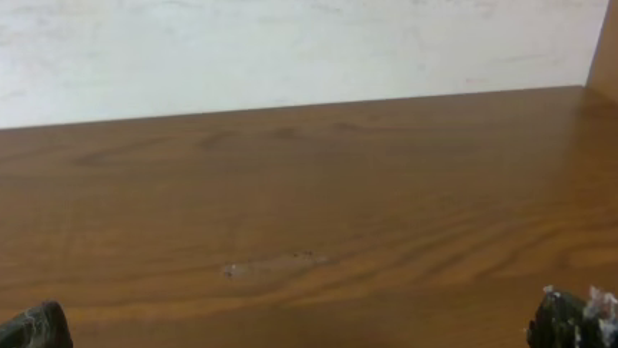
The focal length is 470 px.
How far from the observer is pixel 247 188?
1.489 feet

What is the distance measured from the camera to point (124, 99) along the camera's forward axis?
0.582 meters

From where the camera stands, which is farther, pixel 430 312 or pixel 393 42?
pixel 393 42

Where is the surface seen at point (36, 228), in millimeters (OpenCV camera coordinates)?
(-237, 47, 393)

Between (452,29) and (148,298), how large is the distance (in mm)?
512

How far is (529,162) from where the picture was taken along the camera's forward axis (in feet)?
1.666

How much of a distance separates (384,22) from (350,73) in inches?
3.09

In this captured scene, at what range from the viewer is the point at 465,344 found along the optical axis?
30.2 cm

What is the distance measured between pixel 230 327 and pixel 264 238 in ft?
0.312

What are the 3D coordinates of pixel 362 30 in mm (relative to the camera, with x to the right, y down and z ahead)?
(68, -185, 603)

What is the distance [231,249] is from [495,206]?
0.243 metres

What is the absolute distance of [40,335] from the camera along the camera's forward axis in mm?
84

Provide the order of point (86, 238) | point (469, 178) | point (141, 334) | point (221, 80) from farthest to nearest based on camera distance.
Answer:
point (221, 80)
point (469, 178)
point (86, 238)
point (141, 334)

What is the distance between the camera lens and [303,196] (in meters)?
0.443

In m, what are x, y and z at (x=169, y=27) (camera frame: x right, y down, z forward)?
(-0.167, -0.176, 0.551)

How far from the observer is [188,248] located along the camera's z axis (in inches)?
14.78

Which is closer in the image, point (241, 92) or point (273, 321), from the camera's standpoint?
point (273, 321)

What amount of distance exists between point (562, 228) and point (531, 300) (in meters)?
0.104

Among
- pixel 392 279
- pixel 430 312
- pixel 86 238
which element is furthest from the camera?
pixel 86 238

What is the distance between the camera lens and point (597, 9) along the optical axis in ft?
2.137

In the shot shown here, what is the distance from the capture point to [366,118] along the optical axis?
0.600 meters

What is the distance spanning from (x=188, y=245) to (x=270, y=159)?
0.155 metres

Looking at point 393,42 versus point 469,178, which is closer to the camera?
point 469,178
